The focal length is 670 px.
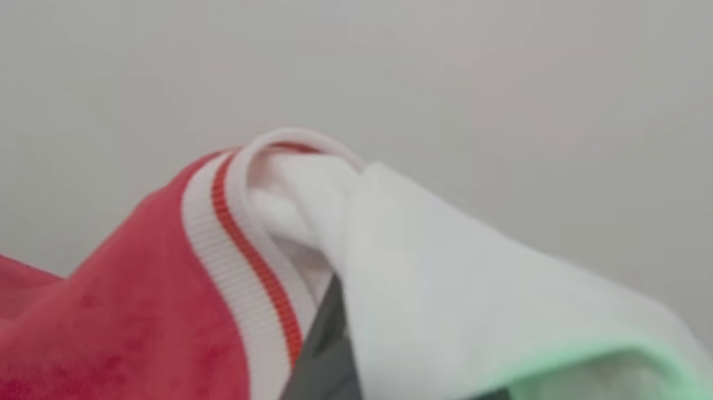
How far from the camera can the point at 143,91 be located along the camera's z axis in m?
0.582

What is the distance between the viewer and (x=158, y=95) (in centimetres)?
57.9

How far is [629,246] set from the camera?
0.531m

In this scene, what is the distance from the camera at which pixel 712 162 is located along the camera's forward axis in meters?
0.476

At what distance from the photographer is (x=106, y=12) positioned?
1.830 ft

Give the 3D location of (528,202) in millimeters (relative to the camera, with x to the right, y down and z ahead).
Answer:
(138, 2, 542)

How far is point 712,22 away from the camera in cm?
42.8

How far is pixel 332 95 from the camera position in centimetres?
52.7

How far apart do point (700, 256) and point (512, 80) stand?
0.652 feet

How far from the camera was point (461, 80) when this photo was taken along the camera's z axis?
19.26 inches

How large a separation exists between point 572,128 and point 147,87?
1.151 feet

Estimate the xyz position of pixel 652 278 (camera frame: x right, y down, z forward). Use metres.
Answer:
(0.233, 0.061, 0.535)

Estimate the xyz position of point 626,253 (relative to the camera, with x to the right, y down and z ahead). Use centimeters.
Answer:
(21.3, 4.2, 53.5)

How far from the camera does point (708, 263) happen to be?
1.684 ft
